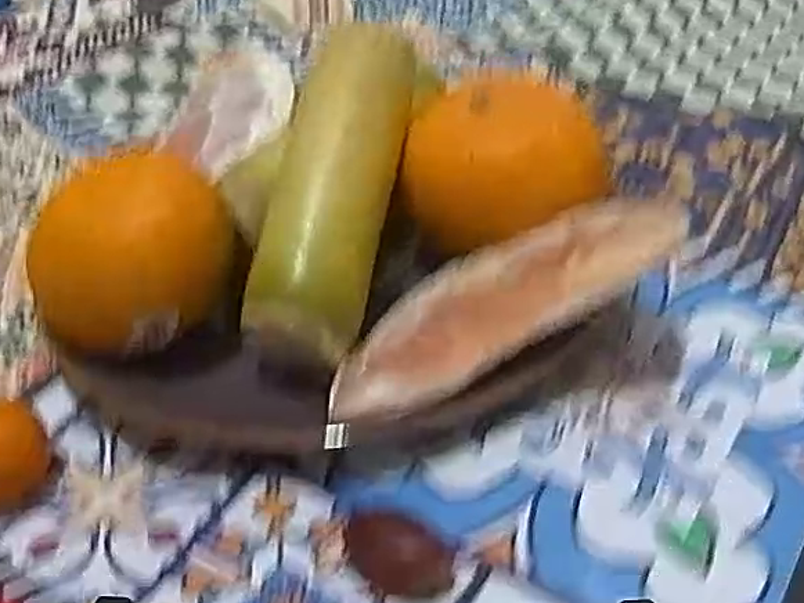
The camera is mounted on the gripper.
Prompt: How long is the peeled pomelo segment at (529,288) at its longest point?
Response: About 100 mm.

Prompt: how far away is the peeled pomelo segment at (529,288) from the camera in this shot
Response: About 216 mm.

